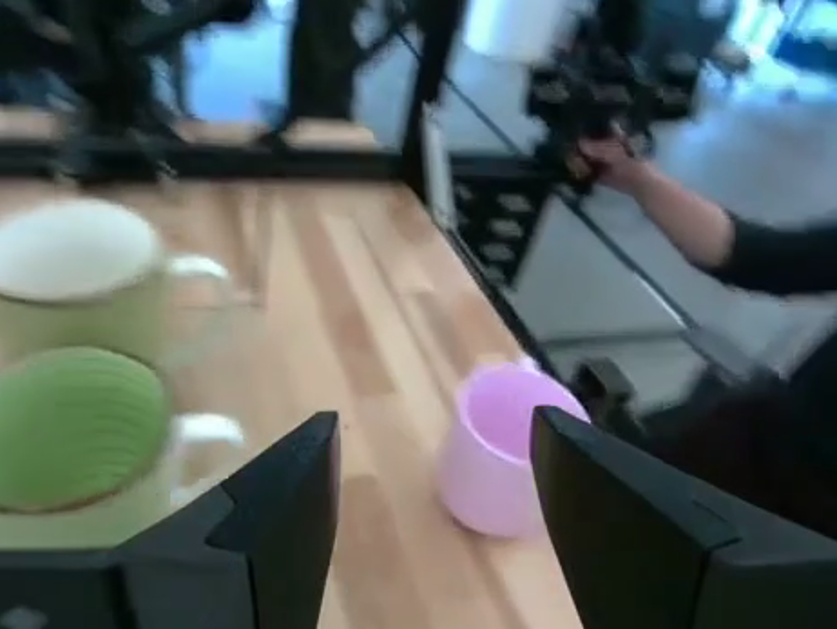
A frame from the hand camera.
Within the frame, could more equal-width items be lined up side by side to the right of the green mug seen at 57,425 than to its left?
yes
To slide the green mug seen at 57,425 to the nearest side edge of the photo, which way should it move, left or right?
left
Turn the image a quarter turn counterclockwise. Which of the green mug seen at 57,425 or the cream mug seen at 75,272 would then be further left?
the cream mug
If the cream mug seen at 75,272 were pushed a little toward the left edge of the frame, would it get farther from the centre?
yes
